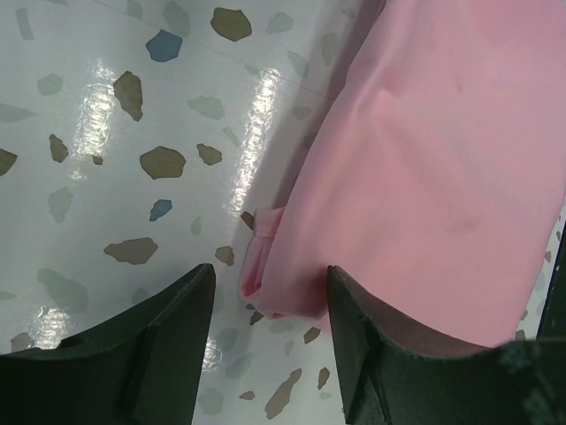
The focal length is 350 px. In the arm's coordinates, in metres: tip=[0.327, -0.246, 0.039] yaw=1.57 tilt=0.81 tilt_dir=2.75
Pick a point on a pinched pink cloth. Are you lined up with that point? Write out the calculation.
Pinched pink cloth: pixel (429, 189)
Where the gripper would land if lowered vertically: (269, 272)
Error right in the image ≈ 0.090 m
Error up in the image ≈ 0.035 m
Image right, in the arm's axes = (cos(yaw), sin(yaw)) = (cos(1.57), sin(1.57)) = (0.001, 1.000)
Image up, in the arm's axes = (-sin(yaw), cos(yaw)) = (-1.000, 0.001)
Move = error right * image right + error up * image up = 0.090 * (0.001, 1.000) + 0.035 * (-1.000, 0.001) = (-0.035, 0.090) m
Goal = tip + move = (0.327, -0.246) + (-0.035, 0.090) = (0.292, -0.156) m
Distance to move = sqrt((-0.035)^2 + 0.090^2) = 0.097 m
Lined up (within 0.02 m)? 0.097 >= 0.02, so no
